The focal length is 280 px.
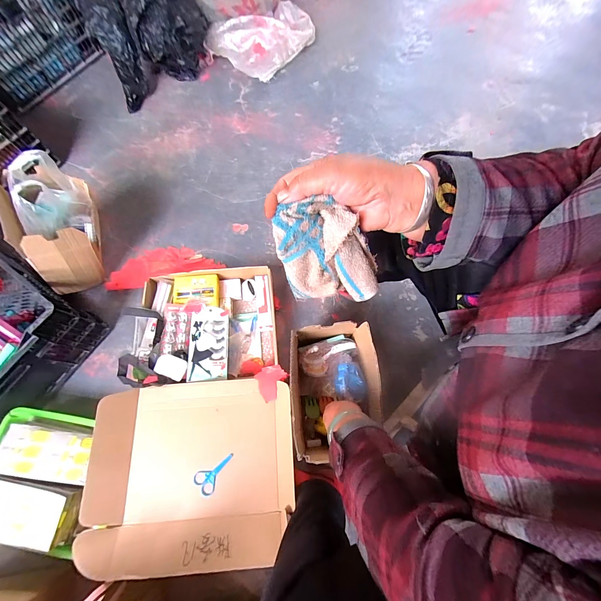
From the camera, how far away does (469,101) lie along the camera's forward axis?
106.5 cm

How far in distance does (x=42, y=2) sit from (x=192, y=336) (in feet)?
4.917

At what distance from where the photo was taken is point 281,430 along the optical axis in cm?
59.3

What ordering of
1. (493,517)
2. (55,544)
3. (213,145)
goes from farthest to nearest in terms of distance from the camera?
(213,145), (55,544), (493,517)

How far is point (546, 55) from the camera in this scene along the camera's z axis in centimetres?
116.8

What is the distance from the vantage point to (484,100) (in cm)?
106.5

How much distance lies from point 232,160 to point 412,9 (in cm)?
113.6

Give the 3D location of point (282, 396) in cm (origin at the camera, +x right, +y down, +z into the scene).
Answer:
(-3.9, 21.1, 60.7)

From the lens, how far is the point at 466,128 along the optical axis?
100.2 cm

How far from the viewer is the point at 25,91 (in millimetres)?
1111

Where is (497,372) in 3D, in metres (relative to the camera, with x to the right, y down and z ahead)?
(0.147, 0.054, 0.206)

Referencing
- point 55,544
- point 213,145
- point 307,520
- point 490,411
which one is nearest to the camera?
point 490,411

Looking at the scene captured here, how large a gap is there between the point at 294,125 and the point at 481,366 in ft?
3.646

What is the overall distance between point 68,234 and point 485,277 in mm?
841

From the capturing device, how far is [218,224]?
0.878 meters

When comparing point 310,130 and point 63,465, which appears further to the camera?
point 310,130

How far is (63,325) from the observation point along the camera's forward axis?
2.087 feet

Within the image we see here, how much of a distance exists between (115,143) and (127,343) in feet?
2.630

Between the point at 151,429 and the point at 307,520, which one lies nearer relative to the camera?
the point at 307,520

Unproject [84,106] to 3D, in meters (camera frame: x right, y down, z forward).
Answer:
(-0.900, -0.808, 1.148)

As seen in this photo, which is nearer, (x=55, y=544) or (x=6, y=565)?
(x=55, y=544)

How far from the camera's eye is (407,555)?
20.1 cm

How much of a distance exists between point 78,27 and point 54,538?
181.7cm
